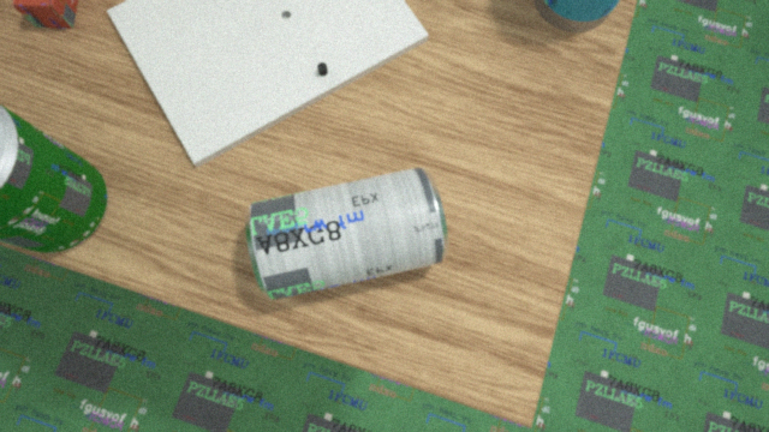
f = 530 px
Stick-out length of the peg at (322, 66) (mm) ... 9
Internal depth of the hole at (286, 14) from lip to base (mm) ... 7
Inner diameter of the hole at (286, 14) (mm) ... 8
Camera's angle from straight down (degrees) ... 14
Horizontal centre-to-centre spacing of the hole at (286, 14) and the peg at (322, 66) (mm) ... 58
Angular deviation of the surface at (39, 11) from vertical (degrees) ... 2
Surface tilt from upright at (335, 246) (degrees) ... 66
